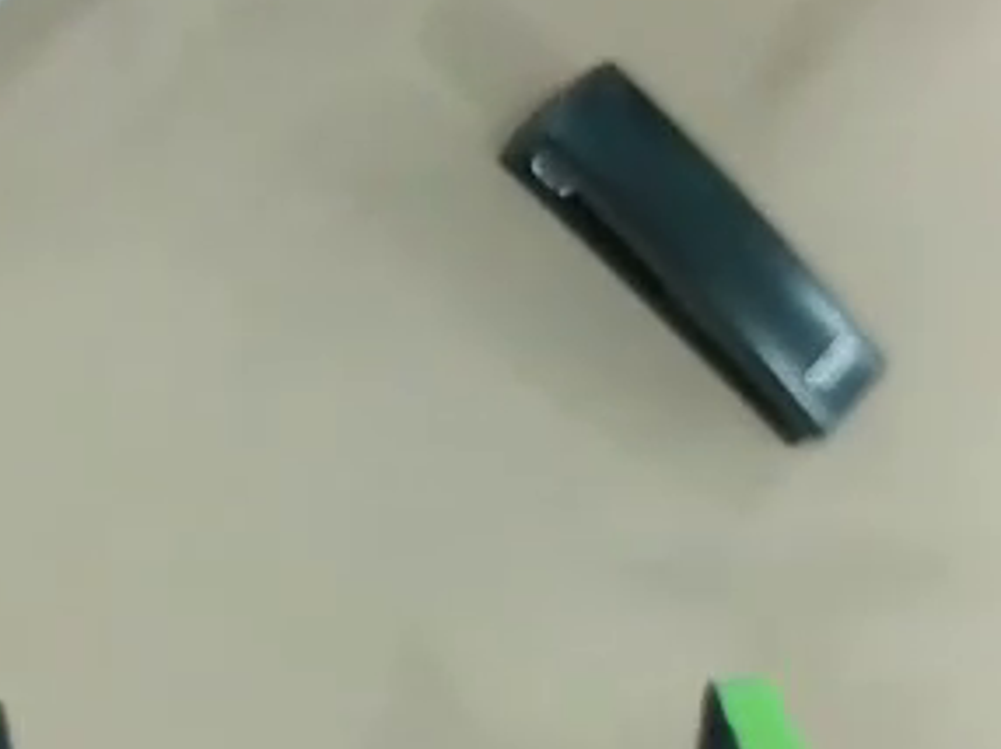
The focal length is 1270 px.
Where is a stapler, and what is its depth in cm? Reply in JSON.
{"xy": [687, 250], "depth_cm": 30.9}
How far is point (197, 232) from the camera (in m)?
0.367
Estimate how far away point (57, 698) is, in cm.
36.0
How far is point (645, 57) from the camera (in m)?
0.360
